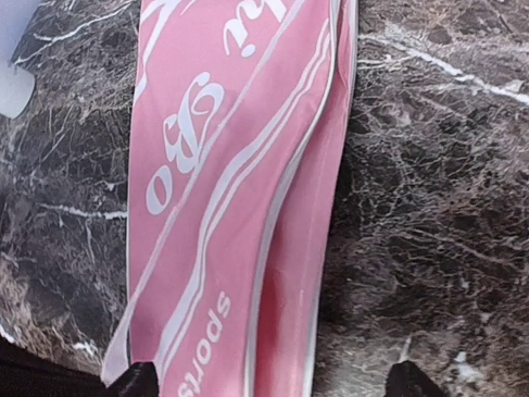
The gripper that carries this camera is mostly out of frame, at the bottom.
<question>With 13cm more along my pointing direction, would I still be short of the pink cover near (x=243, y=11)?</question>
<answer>Yes.</answer>
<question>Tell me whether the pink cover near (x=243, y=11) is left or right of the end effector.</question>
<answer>left</answer>
